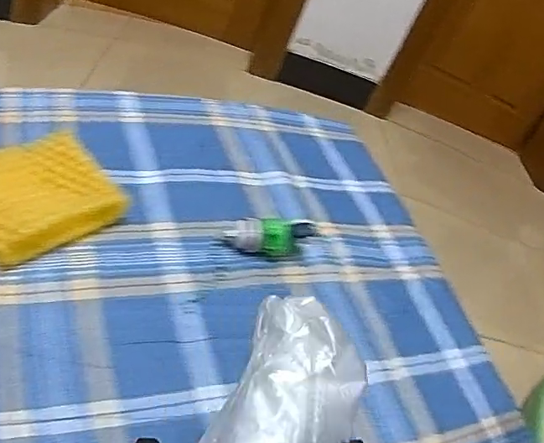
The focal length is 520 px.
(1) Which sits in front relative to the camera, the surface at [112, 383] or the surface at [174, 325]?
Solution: surface at [112, 383]
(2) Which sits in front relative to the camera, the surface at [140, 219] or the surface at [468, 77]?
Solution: surface at [140, 219]
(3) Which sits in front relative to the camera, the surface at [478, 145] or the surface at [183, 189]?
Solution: surface at [183, 189]
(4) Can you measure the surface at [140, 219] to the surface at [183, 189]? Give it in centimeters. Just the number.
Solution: 4.1
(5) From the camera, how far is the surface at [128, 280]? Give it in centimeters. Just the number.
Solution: 24.4
